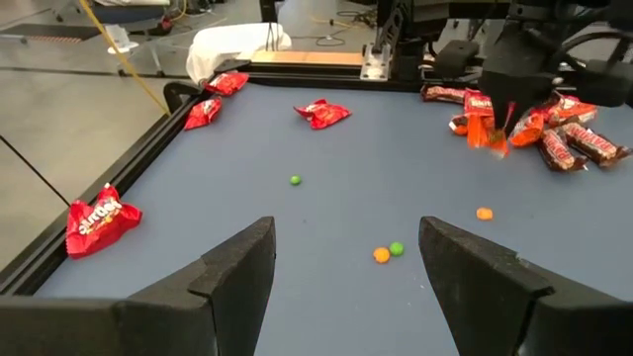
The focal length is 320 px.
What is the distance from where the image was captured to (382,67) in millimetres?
611

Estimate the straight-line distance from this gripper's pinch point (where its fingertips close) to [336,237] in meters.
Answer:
0.247

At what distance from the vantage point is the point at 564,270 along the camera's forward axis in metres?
0.308

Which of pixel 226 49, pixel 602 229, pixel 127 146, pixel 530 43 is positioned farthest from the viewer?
pixel 127 146

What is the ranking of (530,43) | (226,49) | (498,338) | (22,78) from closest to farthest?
1. (498,338)
2. (530,43)
3. (226,49)
4. (22,78)

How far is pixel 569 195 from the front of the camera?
1.244 ft

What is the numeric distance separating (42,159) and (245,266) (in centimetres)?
257.6

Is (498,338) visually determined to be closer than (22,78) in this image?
Yes

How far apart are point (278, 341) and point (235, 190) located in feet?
0.668

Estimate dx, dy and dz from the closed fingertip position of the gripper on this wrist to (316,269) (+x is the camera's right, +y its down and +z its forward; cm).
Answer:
(-1.2, 7.1, 21.5)

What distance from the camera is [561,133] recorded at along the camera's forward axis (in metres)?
0.438

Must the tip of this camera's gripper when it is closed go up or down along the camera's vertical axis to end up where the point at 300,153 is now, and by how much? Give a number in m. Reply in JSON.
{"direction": "up", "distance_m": 0.059}

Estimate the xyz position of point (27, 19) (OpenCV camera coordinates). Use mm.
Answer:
(-3615, -2003, 3939)

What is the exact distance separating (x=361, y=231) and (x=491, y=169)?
20.3 centimetres

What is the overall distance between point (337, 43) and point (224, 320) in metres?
3.300

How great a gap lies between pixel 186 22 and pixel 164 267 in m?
4.108

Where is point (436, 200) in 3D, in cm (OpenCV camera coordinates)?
(14.2, 2.3, 38.5)

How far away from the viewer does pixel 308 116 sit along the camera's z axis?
0.521 meters

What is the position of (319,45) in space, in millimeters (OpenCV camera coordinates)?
(8, -1270, 3006)

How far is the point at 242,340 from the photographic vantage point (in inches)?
2.99

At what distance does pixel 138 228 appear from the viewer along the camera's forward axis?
0.377 meters

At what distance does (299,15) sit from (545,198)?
3.834 meters

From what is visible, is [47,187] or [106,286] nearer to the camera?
[106,286]

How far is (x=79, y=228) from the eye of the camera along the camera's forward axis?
348 mm

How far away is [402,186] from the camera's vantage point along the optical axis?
0.406 meters

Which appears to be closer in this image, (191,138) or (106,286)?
(106,286)

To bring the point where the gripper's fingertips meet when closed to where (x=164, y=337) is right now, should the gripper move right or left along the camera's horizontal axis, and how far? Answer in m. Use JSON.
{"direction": "left", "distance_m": 0.032}
